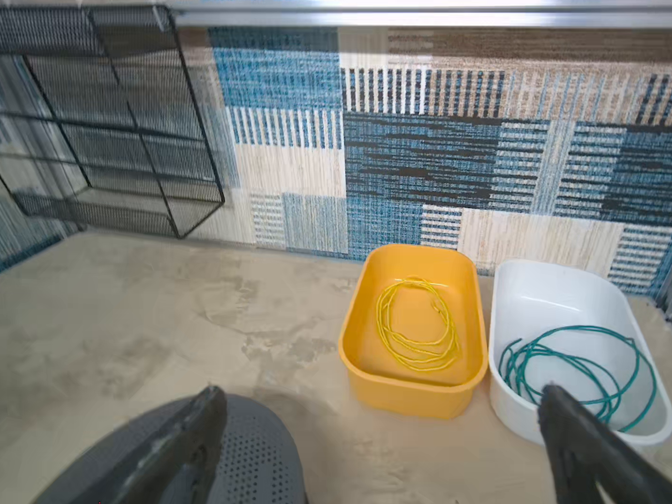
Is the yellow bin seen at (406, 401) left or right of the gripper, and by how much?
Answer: 27 millimetres right, approximately.
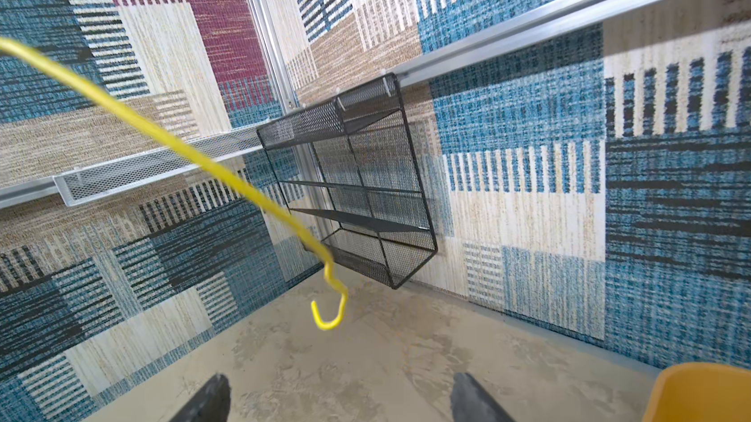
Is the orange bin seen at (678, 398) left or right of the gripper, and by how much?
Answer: 310 millimetres right, approximately.
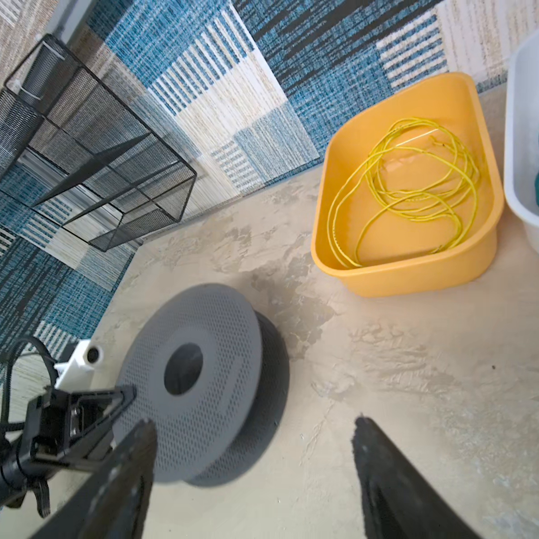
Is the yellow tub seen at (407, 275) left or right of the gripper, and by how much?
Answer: 132 millimetres right, approximately.
